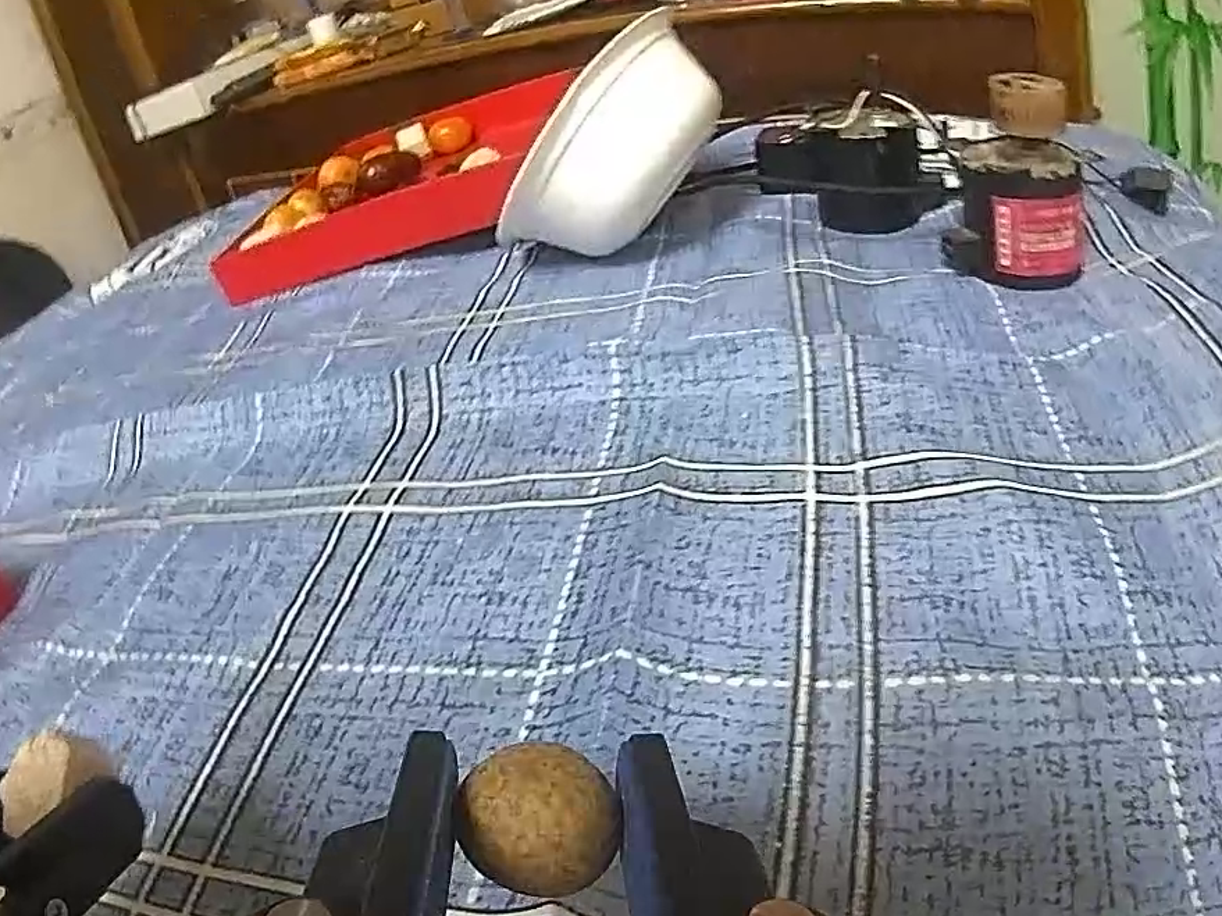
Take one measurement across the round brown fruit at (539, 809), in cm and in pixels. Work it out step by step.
True size ≈ 2.0 cm
Opposite edges: (537, 898), (542, 742)
Size in pixels = √((542 − 537)² + (898 − 742)²) = 156 px
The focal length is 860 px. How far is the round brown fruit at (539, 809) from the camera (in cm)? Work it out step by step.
Depth = focal length × true size / size in pixels = 860 × 2.0 / 156 = 11.0 cm
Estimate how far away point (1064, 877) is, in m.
0.134
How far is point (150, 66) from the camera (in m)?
1.054
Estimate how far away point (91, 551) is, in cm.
32.1
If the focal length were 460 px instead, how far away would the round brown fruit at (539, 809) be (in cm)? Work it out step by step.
Depth = focal length × true size / size in pixels = 460 × 2.0 / 156 = 5.9 cm
